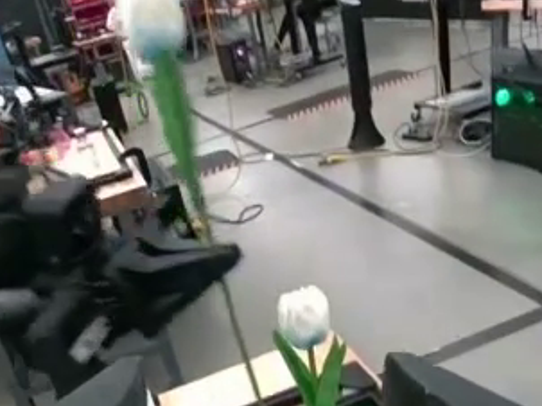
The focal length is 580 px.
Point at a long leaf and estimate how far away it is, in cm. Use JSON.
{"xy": [305, 387], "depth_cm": 49.7}
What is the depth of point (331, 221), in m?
3.37
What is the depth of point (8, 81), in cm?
308.7
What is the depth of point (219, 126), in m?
5.67
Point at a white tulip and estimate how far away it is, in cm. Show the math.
Location: (302, 306)
Edge pixels: (304, 288), (304, 349)
Apparent size = 349 - 288 = 61 px
Real size ≈ 5.0 cm
Depth = focal length · real size / apparent size = 580 · 5.0 / 61 = 47.5 cm
